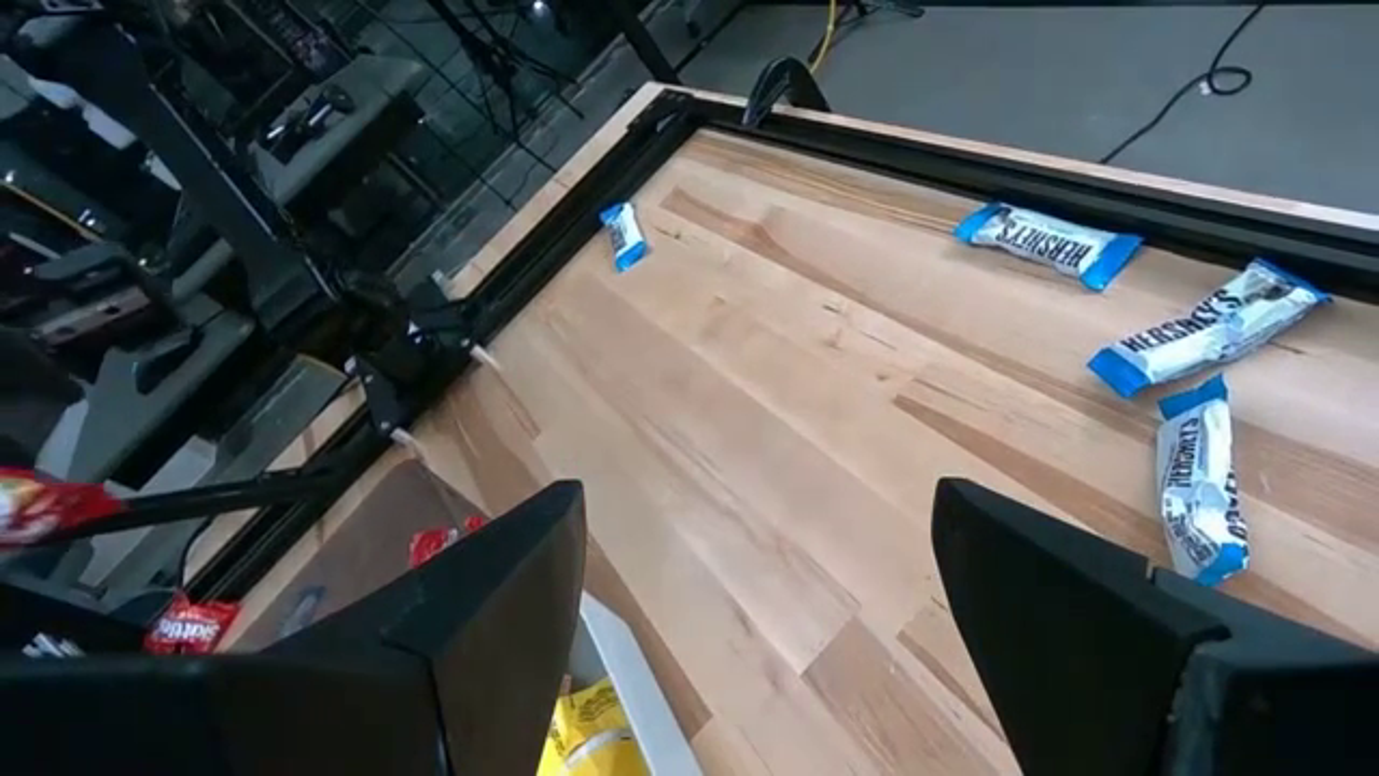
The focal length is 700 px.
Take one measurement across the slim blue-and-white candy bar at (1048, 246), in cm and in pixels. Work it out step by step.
Physical size ≈ 9.8 cm
Edges: (956, 224), (1124, 265)
Apparent size = √((1124 - 956)² + (265 - 224)²) = 173 px
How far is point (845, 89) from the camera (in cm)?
224.6
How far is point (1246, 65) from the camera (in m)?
1.45
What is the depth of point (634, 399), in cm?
50.7
